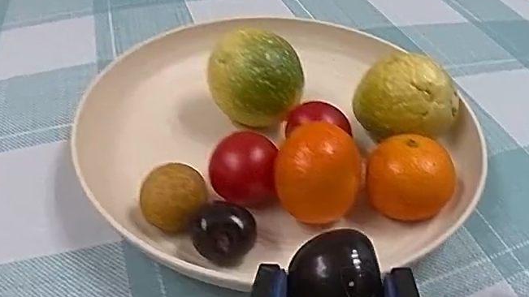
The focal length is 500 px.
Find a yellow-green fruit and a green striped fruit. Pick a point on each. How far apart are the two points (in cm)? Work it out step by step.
Yellow-green fruit: at (405, 96), depth ≈ 22.9 cm
Green striped fruit: at (255, 78), depth ≈ 22.7 cm
Gap in the image plane ≈ 7.0 cm
Depth gap = 22.9 - 22.7 = 0.2 cm
Distance = √(gap in the image plane² + depth gap²) = √(7.0² + 0.2²) = 7.0 cm
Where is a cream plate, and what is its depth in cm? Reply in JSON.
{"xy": [97, 139], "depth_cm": 21.5}
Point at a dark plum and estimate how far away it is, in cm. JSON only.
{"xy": [334, 290], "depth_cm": 11.7}
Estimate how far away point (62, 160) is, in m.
0.225
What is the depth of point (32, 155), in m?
0.223
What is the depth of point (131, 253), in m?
0.192
